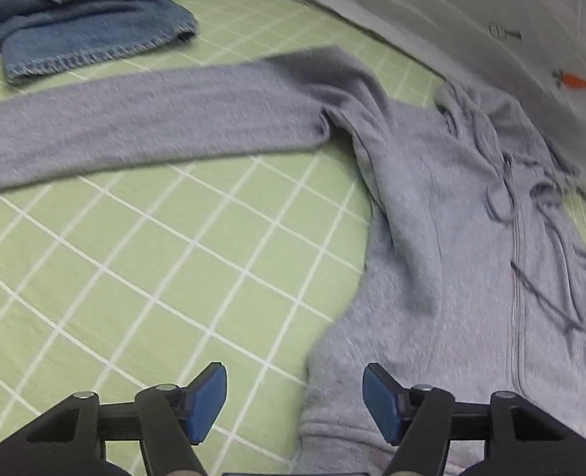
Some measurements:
**The grey zip hoodie at (457, 239) — depth? Answer in centimetres. No need to be exact.**
around 31cm

**What's the distance to the spot at pixel (433, 20) from the camera position? Answer in centimetres. No need to be exact.**
around 48cm

**Please determine whether the spot at pixel (367, 272) is closer to the camera than the spot at pixel (381, 456).**
no

